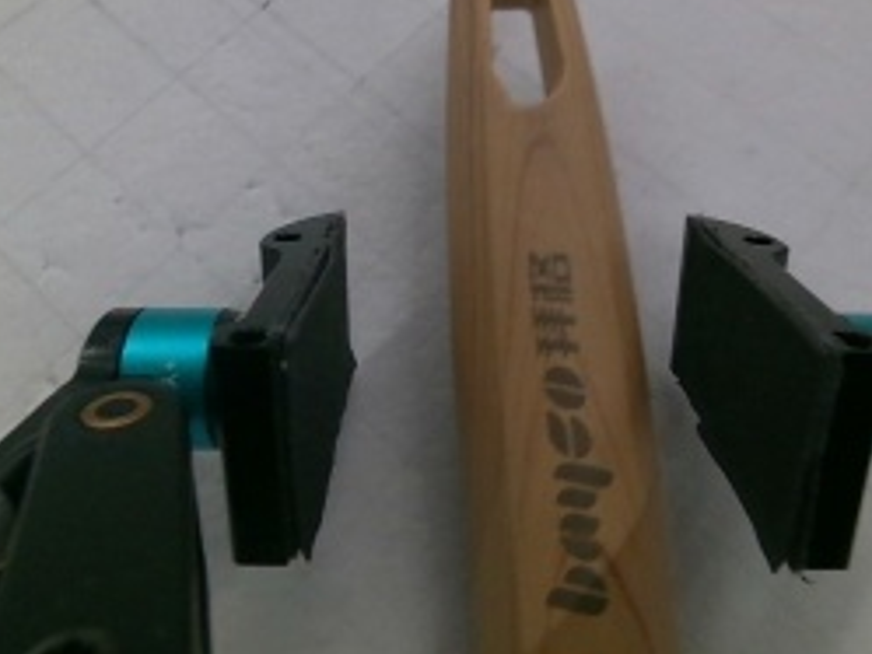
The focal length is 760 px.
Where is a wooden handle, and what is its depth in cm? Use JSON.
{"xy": [572, 596], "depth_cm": 7.9}
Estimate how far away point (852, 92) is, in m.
0.128
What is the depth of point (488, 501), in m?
0.085
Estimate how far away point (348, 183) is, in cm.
12.1
